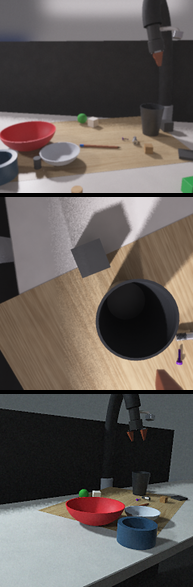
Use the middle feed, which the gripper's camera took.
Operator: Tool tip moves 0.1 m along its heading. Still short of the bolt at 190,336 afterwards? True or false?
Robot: True
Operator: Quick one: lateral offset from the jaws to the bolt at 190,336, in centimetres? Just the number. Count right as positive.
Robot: +13.0
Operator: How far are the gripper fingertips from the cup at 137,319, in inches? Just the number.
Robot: 10.1
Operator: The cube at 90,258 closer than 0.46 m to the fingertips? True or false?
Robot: True
